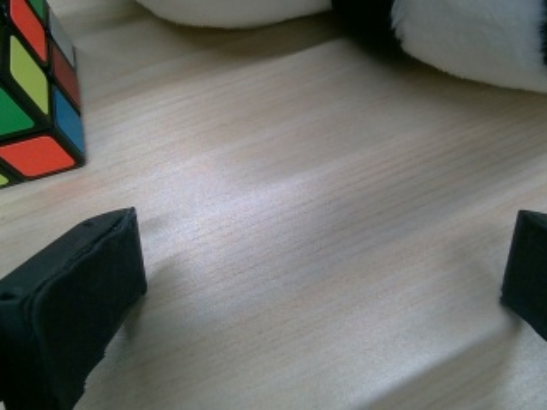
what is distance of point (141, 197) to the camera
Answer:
11.2 cm
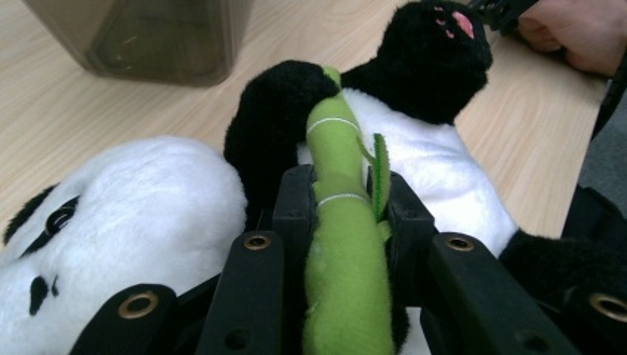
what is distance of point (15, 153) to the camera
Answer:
22.0 cm
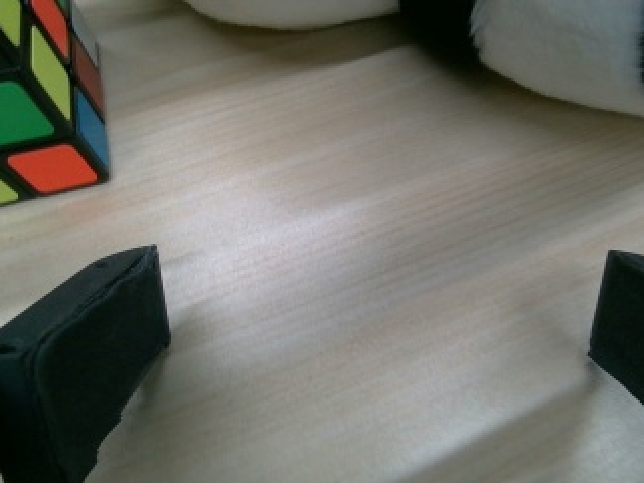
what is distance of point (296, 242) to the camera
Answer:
11.0 cm
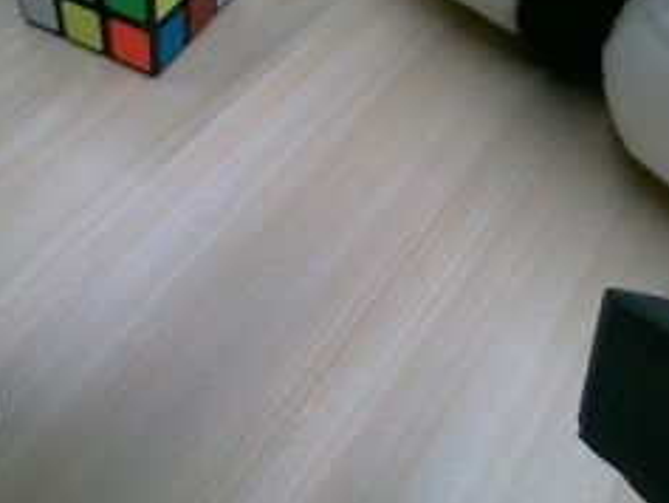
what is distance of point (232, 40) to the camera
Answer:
21.6 cm
